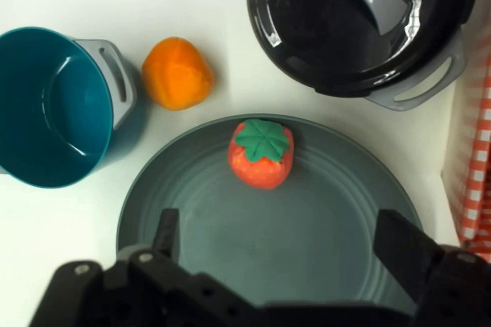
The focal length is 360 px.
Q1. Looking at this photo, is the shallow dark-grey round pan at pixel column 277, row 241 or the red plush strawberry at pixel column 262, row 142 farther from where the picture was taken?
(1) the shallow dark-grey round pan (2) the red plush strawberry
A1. 1

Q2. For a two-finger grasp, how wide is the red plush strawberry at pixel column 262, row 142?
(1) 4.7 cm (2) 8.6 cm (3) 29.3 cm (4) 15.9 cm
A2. 1

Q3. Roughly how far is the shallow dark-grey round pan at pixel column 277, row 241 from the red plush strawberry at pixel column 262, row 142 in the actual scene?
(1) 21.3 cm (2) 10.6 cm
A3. 2

